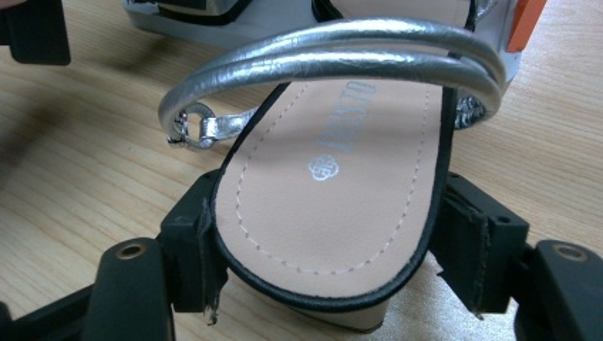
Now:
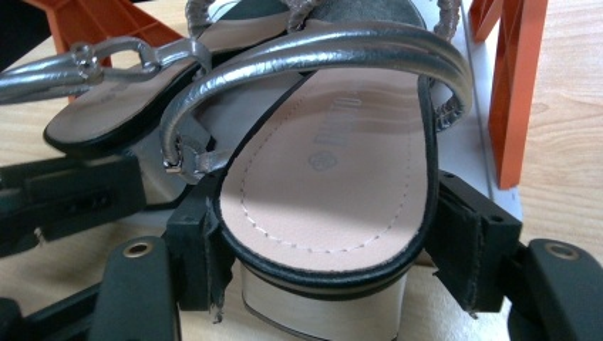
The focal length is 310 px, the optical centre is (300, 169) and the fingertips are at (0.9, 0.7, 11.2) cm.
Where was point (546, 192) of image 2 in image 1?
[545, 71]
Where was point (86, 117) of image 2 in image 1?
out of view
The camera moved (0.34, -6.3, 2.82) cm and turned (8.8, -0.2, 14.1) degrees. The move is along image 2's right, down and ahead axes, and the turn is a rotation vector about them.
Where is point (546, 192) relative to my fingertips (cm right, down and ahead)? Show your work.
Match in image 1: (545, 71)
Lens distortion: small
Corrected for the turn = (545, 71) rotated by (-8.8, 0.2, -14.1) degrees = (511, 67)
Shift in y = 67 - 192 = -125 px
Pixels from centre = 67 - 169 = -102 px
Depth = (focal length · move down - pixels from centre · move ahead) / shift = (310 · (-6.3) - (-102) · 2.82) / (-125) = (-1953 - (-287.64)) / (-125) = -1665.36 / (-125) = 13.3 cm
Right of the camera = (x - centre x) · depth / focal length = (546 - 300) · 13.3 / 310 = 10.6 cm
Down from the camera = (y - centre y) · depth / focal length = (192 - 169) · 13.3 / 310 = 1.0 cm
Offset = (right, down, depth) - fingertips = (10.6, 1.0, 13.3) - (0.9, 0.7, 11.2) = (9.7, 0.3, 2.1) cm
Between the fingers? no
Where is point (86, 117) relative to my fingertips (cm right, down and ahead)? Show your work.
Match in image 1: out of view, so can't triangulate
Depth ≈ 13.4 cm
Right of the camera ≈ -9.4 cm
Down from the camera ≈ -2.3 cm
Offset = (right, down, depth) - fingertips = (-9.4, -2.3, 13.4) - (0.9, 0.7, 11.2) = (-10.3, -3.0, 2.2) cm
Between the fingers? no
